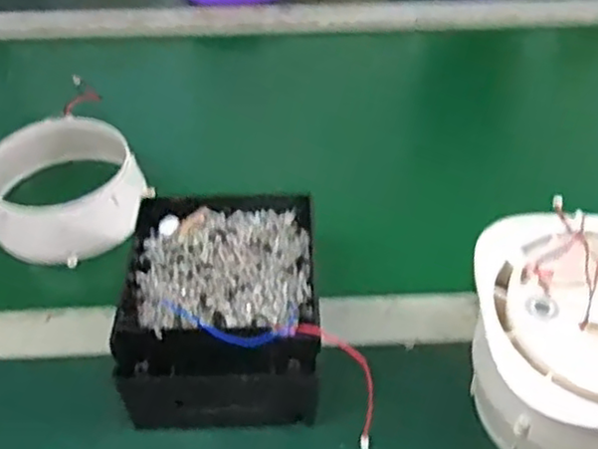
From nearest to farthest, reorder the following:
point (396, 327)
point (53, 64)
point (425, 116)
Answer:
point (396, 327) < point (53, 64) < point (425, 116)

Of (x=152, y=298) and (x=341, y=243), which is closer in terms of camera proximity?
(x=152, y=298)

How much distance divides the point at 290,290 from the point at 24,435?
18.7 centimetres

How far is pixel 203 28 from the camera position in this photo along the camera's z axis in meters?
0.785

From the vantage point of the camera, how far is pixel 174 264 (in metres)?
0.431

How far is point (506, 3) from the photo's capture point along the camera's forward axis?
2.613ft

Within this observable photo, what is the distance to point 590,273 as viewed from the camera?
389mm

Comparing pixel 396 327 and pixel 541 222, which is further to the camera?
pixel 396 327

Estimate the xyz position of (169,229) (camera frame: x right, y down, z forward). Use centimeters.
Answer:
(-8.8, 0.3, 45.8)

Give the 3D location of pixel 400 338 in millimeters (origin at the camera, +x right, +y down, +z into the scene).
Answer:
(70, 79, 464)

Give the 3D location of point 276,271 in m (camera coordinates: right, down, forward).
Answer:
(-0.014, 0.030, 0.425)

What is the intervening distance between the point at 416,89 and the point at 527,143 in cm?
21.5

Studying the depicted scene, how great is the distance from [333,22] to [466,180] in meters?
0.503

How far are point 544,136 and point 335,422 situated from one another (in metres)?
0.873

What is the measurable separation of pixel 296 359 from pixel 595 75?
0.908 m

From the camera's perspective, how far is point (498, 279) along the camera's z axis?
1.254 ft

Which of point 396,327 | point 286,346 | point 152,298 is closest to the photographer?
point 286,346

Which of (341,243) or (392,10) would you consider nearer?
(392,10)

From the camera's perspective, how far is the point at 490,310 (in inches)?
14.29

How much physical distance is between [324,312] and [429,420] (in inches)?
3.92

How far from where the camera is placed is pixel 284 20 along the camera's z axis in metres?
0.785

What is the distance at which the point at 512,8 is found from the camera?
78.6 cm

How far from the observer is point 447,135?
1171 millimetres
